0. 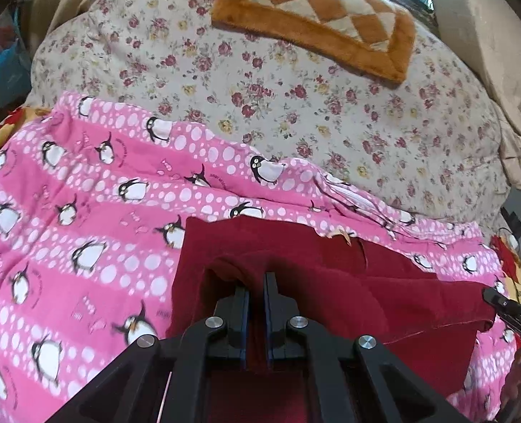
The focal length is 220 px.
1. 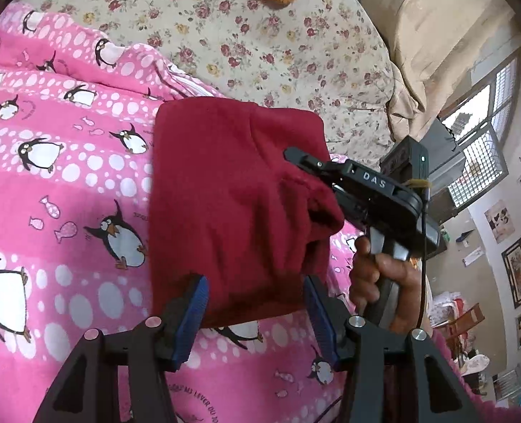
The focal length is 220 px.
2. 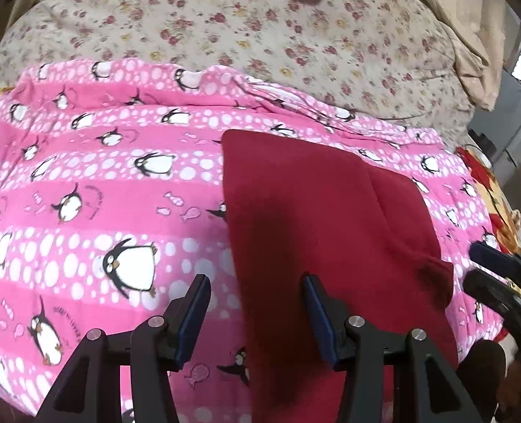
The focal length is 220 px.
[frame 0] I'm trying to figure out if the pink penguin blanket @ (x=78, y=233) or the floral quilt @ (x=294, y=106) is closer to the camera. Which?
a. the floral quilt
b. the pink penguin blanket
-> b
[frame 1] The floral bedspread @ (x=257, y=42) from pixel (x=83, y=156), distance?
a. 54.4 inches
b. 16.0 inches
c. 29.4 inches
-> b
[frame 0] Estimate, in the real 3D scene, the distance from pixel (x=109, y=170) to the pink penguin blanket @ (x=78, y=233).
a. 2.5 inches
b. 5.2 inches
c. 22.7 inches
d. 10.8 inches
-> b
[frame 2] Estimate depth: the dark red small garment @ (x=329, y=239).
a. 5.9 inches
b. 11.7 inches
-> a
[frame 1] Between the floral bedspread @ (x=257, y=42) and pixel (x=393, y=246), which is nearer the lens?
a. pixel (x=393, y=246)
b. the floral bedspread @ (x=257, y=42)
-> a
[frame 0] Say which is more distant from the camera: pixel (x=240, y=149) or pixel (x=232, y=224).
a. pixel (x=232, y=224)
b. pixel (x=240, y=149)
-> b
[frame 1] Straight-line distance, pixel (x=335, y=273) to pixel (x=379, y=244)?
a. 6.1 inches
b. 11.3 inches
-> a
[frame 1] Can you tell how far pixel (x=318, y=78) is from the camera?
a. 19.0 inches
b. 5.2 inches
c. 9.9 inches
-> a
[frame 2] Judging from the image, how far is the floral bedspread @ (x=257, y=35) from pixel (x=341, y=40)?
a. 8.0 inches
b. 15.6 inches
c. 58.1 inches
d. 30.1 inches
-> a
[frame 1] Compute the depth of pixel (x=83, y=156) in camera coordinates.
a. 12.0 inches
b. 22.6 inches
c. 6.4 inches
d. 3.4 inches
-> c
